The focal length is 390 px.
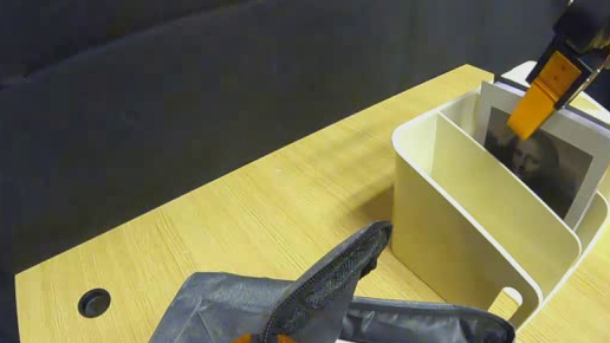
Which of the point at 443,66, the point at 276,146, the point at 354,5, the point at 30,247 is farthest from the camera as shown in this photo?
the point at 443,66

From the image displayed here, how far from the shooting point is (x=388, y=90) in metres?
0.830

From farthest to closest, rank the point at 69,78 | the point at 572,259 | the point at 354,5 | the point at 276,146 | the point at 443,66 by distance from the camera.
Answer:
the point at 443,66
the point at 276,146
the point at 354,5
the point at 69,78
the point at 572,259

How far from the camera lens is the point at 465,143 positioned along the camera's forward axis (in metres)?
0.425

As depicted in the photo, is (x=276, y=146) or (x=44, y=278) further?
(x=276, y=146)

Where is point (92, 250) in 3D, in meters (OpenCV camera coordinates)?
(-0.364, 0.154, 0.566)

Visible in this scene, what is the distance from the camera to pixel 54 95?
387mm

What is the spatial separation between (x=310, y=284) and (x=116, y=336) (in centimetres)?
42.9

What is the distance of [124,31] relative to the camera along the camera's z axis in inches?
15.65

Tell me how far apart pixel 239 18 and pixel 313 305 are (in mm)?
469

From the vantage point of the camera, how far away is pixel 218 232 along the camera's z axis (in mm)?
582

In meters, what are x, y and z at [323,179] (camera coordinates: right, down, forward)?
(0.033, 0.015, 0.660)

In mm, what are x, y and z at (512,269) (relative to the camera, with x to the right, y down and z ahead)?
(196, 98, 303)

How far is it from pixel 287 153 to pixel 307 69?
0.189m

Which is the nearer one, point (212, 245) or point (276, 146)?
point (212, 245)

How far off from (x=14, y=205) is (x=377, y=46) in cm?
72.4

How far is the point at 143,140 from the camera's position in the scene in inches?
20.61

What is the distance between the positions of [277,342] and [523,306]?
30.5cm

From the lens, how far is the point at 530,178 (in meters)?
0.393

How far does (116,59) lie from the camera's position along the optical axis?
1.362 ft

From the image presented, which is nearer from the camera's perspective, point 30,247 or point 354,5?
point 30,247

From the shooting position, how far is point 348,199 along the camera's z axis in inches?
24.14

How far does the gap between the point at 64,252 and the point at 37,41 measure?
0.426 metres
